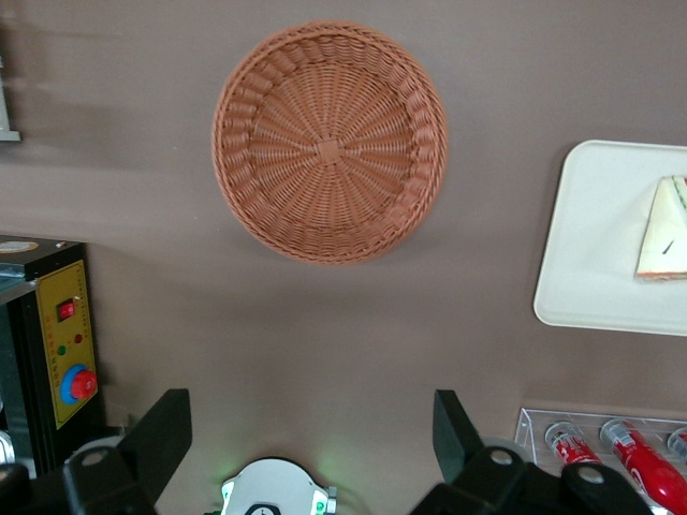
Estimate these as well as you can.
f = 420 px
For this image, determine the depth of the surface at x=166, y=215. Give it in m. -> 0.609
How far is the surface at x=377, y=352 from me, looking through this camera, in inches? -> 25.8
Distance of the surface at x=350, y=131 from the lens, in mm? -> 548
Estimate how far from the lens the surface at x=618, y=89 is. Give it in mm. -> 531
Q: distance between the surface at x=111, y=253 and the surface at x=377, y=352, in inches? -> 17.2
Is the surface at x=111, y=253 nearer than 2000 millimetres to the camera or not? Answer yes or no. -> yes
